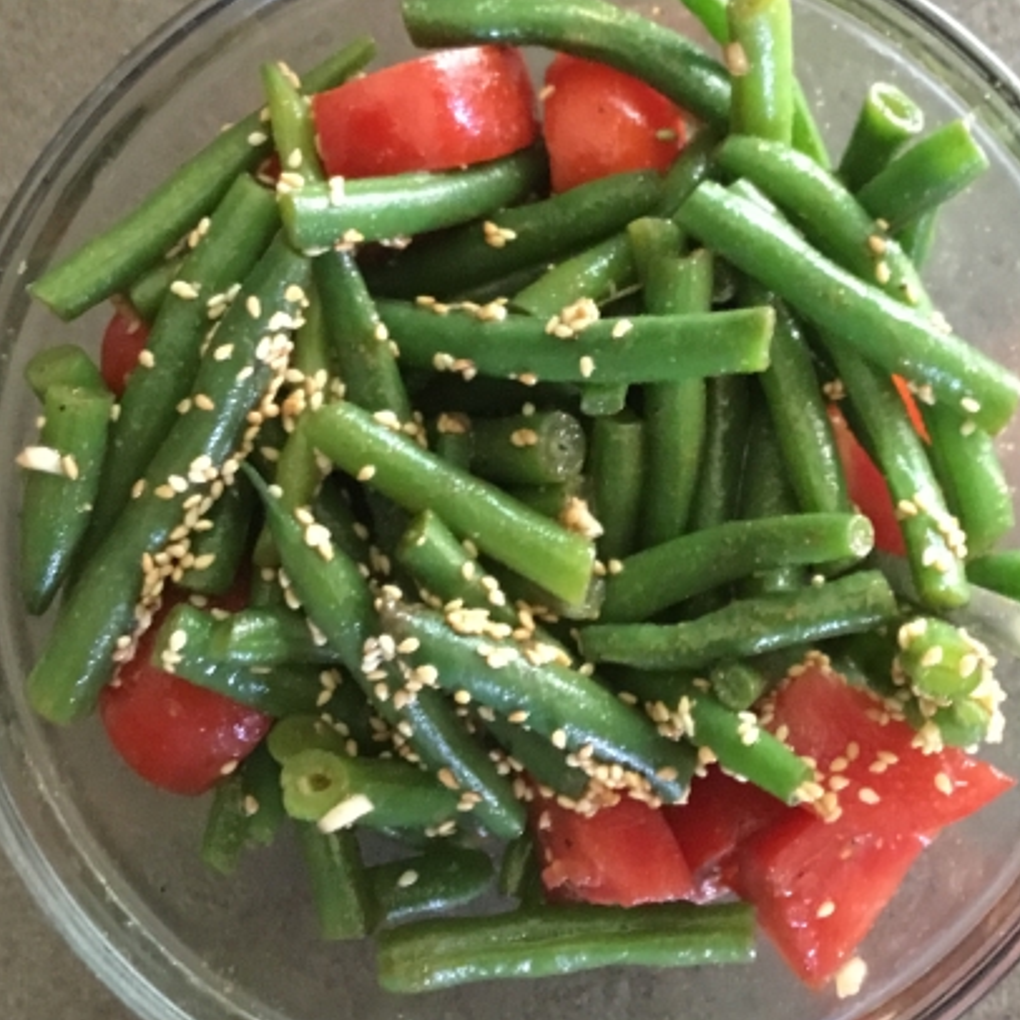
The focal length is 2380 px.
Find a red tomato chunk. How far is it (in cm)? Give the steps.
Pixel: (428, 114)
Edge pixels: (317, 139), (531, 91)
Span in the image = sqrt((531 - 317)**2 + (139 - 91)**2) = 219 px
True span ~ 3.2 cm
Depth = focal length * true span / span in the image = 2380 * 3.2 / 219 = 34.8 cm
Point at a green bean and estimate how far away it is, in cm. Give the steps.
Pixel: (159, 501)
Edge pixels: (43, 712), (295, 255)
Span in the image = sqrt((295 - 43)**2 + (712 - 255)**2) = 522 px
True span ~ 7.5 cm
Depth = focal length * true span / span in the image = 2380 * 7.5 / 522 = 34.2 cm
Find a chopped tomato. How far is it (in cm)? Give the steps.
Pixel: (880, 759)
Edge pixels: (777, 694), (968, 815)
Span in the image = sqrt((968 - 777)**2 + (815 - 694)**2) = 226 px
True span ~ 3.2 cm
Depth = focal length * true span / span in the image = 2380 * 3.2 / 226 = 33.7 cm
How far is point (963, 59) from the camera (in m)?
0.38
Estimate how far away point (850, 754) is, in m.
0.34
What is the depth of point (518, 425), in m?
0.34
